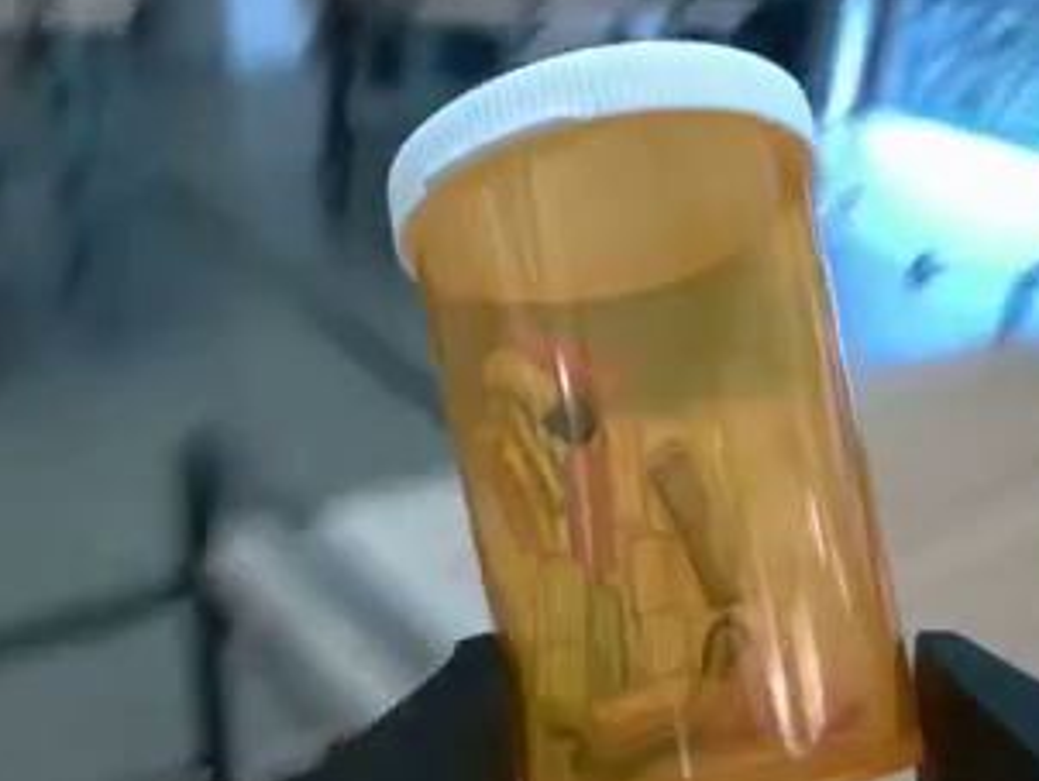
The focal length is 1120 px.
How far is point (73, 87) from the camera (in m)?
2.715
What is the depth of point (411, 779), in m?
0.076
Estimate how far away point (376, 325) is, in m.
3.105
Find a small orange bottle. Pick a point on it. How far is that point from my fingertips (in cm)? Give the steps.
Where the fingertips would meet: at (706, 694), depth ≈ 11.0 cm
Small orange bottle: at (603, 184), depth ≈ 9.9 cm
Ahead = object depth − fingertip depth = 9.9 − 11.0 = -1.1 cm
Right of the fingertips ≈ -1.0 cm
Down from the fingertips ≈ -4.7 cm
Straight-line distance = √(ahead² + right² + down²) = √((-1.1)² + (-1.0)² + (-4.7)²) = 4.9 cm
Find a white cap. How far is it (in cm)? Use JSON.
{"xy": [634, 77], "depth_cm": 9.9}
